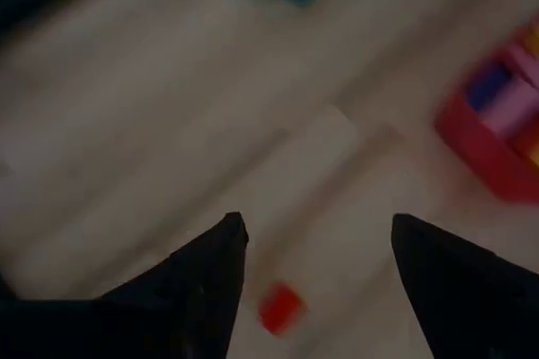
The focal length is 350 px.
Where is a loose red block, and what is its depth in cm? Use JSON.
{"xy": [281, 306], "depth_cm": 27.3}
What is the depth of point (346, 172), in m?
0.307
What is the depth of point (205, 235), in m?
0.086
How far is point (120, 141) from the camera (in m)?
0.305
